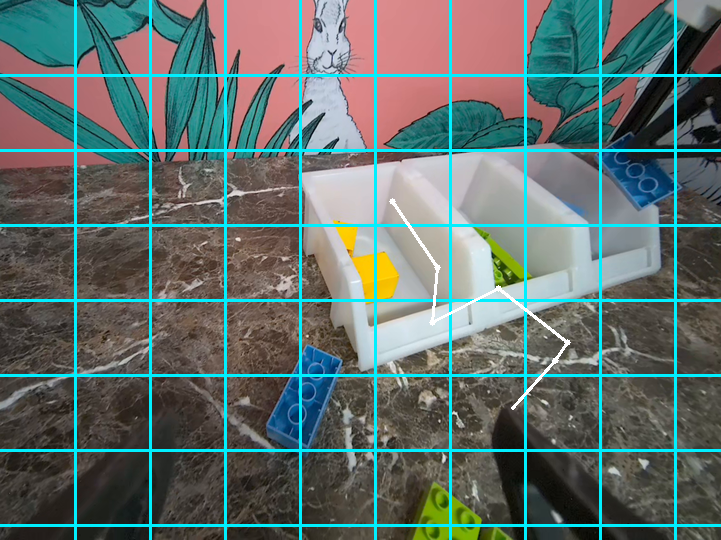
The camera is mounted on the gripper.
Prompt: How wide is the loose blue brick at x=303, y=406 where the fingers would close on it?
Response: around 3.3 cm

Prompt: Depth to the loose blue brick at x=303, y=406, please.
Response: around 23.3 cm

